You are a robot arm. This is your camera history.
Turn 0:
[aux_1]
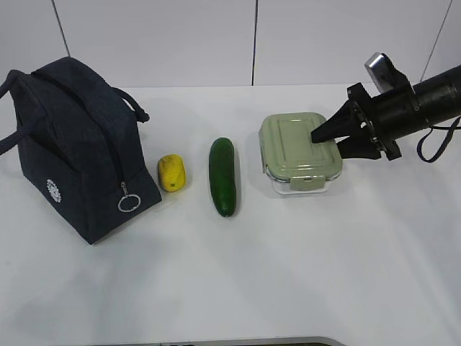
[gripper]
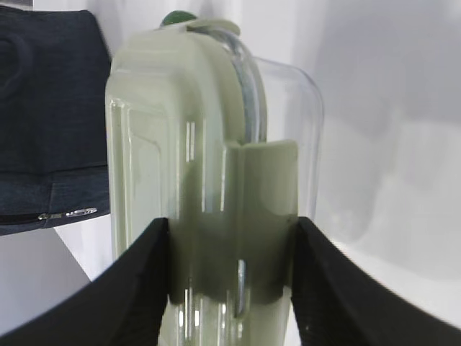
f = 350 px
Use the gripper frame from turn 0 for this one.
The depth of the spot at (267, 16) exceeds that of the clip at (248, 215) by 12.9 centimetres.
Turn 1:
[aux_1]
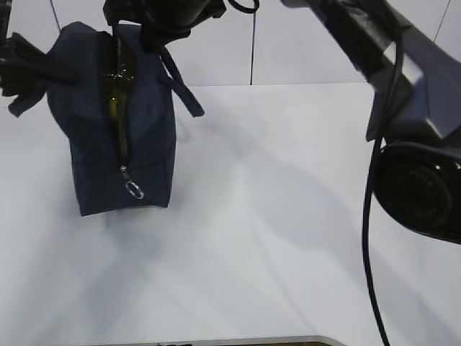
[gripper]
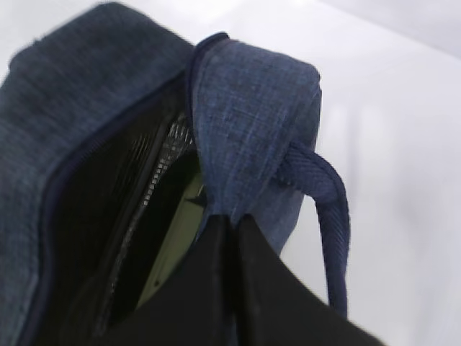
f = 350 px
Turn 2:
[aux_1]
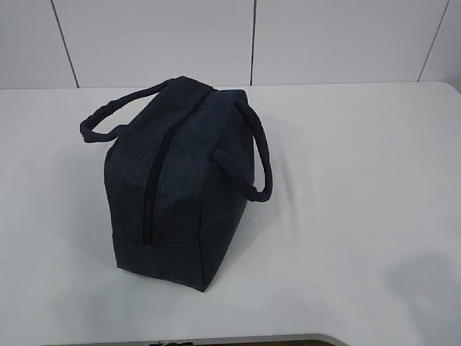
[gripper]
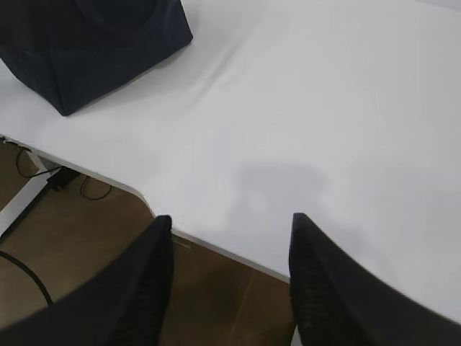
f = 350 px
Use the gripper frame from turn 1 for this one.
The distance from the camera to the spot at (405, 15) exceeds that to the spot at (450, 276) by 7.1 centimetres.
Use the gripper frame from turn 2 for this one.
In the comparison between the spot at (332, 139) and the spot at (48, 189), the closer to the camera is the spot at (332, 139).
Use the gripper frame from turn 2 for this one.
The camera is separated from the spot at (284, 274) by 33.2 centimetres.
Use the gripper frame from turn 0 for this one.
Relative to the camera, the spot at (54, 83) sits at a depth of 36.1 centimetres.
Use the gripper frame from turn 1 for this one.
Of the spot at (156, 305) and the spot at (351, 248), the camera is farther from the spot at (351, 248).
